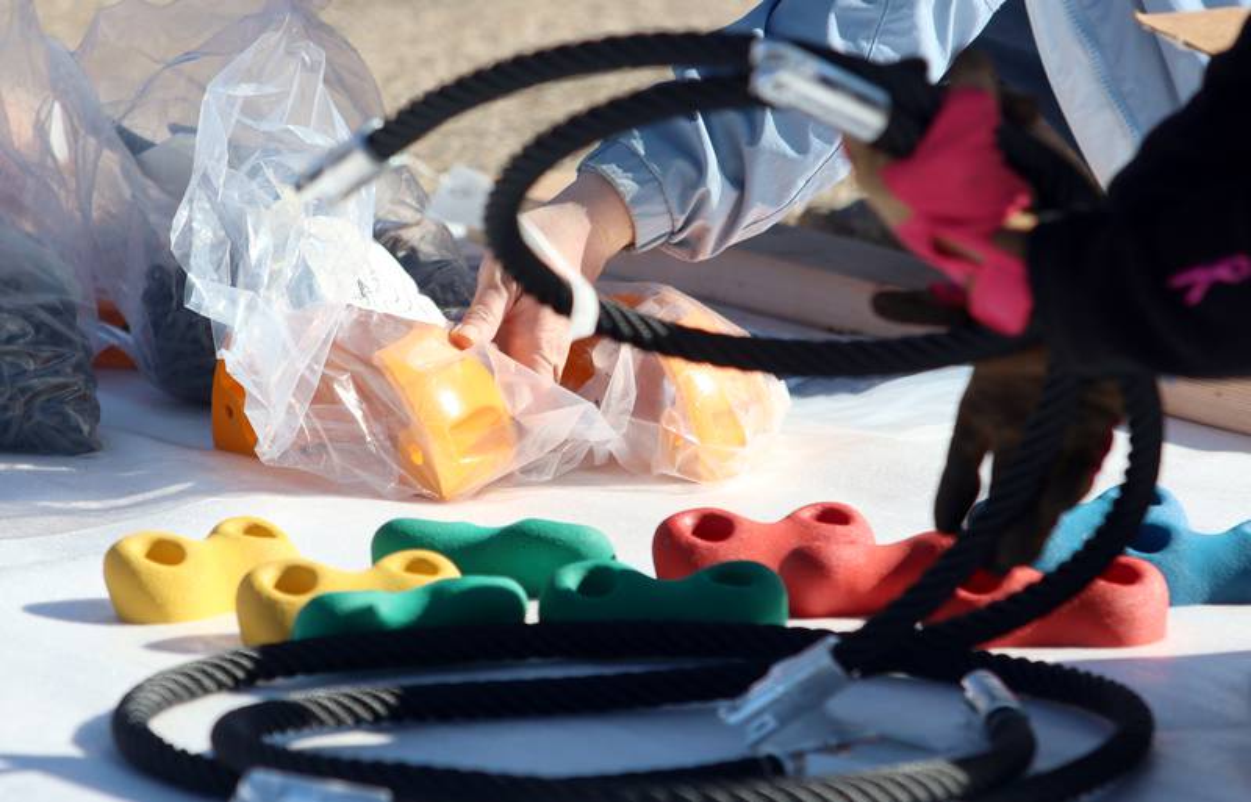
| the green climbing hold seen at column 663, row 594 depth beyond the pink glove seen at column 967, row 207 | 0.48 m |
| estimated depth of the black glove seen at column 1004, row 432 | 1.79 m |
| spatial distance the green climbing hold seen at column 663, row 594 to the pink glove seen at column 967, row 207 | 0.56 m |
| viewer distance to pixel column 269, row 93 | 2.57 m |
